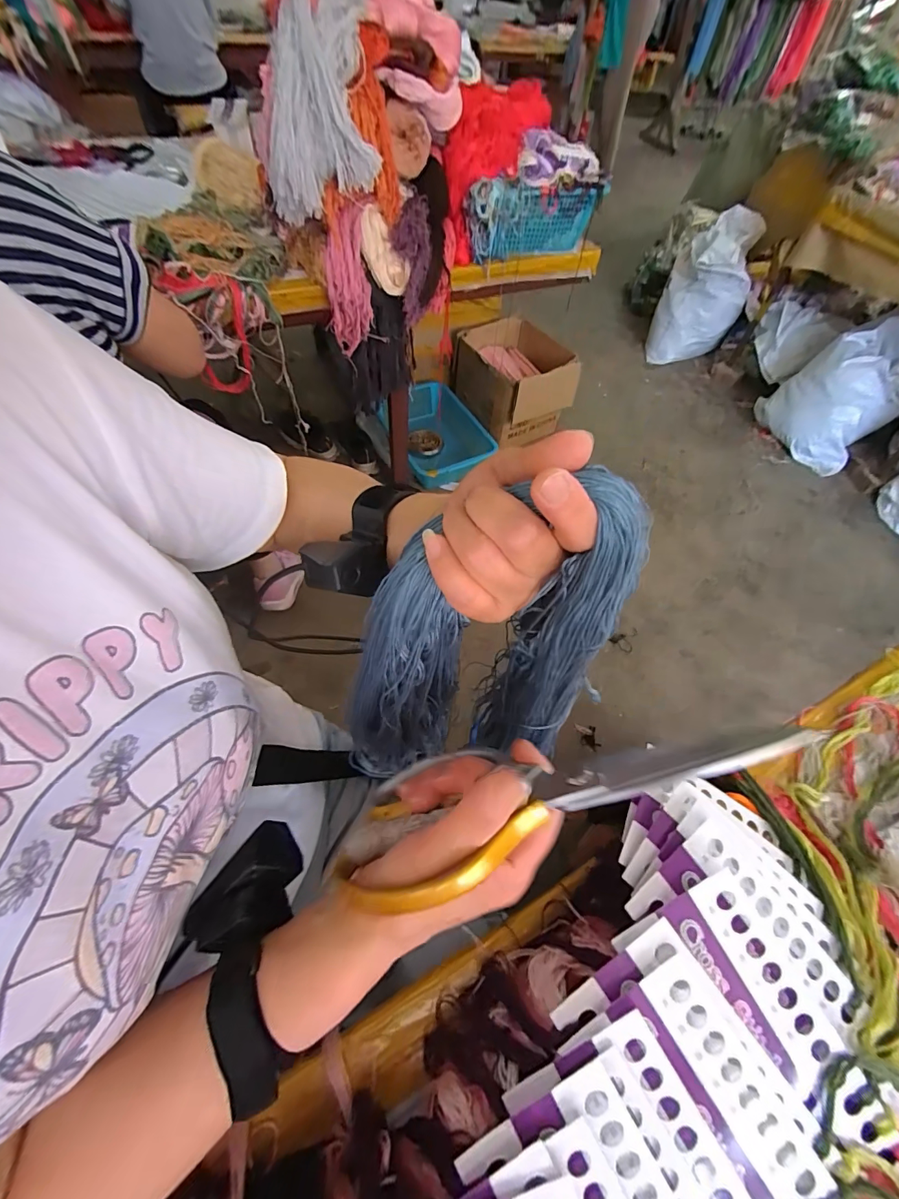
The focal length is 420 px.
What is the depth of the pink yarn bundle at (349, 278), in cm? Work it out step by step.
Edges: (340, 206), (353, 353)
True size ~ 27.8 cm
Size in pixels = sqrt((353 - 340)**2 + (353 - 206)**2) = 148 px
Distance = focal length * true size / size in pixels = 420 * 27.8 / 148 = 78.9 cm
